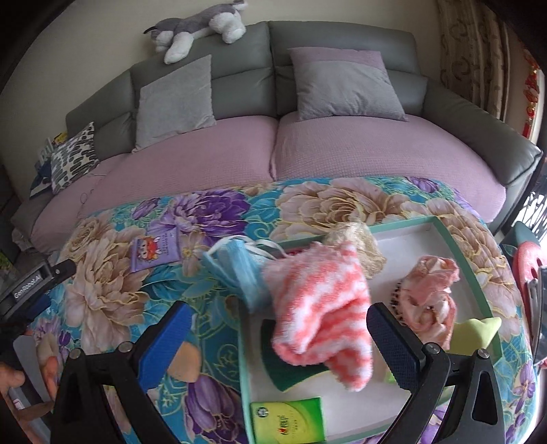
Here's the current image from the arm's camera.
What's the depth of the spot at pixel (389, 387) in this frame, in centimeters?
15 cm
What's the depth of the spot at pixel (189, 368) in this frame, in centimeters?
19 cm
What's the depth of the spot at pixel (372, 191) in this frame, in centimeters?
35 cm
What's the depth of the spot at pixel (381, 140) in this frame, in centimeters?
47 cm
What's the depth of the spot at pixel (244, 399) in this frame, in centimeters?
15 cm
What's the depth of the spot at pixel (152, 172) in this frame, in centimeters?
52 cm
